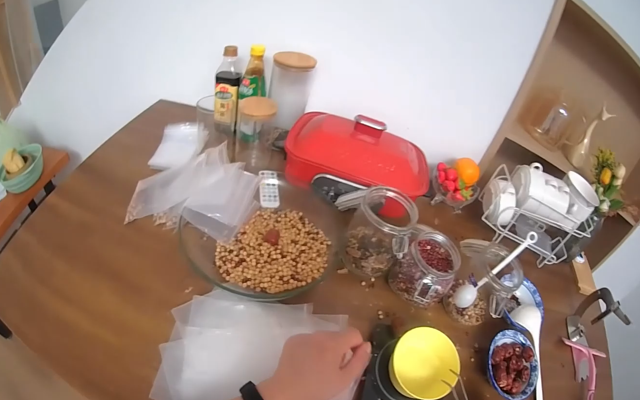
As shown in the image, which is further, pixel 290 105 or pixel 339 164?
pixel 290 105

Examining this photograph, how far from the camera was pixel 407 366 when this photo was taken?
1.329 ft

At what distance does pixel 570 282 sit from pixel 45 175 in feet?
6.70

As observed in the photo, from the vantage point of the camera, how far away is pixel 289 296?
450 millimetres

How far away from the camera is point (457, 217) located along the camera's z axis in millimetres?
730

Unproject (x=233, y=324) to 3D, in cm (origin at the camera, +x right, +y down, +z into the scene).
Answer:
(-12.8, 18.4, 40.4)

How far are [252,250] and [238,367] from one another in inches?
7.73

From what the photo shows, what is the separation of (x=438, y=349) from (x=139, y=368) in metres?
0.48

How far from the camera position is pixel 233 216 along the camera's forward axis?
0.51 m

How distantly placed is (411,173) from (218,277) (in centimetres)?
43.6

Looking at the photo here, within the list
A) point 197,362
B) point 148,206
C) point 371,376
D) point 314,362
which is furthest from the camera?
point 148,206

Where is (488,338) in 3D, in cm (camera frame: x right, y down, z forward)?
(34.9, 26.8, 48.8)

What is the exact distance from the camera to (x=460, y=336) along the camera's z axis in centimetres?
48.2

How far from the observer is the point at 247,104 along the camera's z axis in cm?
59.8

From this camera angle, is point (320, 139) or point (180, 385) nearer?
point (180, 385)

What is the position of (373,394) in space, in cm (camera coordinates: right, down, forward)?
(8.5, 28.4, 36.9)

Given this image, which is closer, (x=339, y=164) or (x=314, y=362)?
(x=314, y=362)

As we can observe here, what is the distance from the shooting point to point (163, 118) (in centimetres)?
74.9

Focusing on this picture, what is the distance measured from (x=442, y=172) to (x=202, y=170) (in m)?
0.55

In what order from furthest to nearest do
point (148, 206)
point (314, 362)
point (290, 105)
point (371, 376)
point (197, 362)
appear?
1. point (290, 105)
2. point (148, 206)
3. point (371, 376)
4. point (197, 362)
5. point (314, 362)

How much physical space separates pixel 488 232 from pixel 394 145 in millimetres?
365

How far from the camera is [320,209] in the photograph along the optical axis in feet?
1.94

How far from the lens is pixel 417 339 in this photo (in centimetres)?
45.2
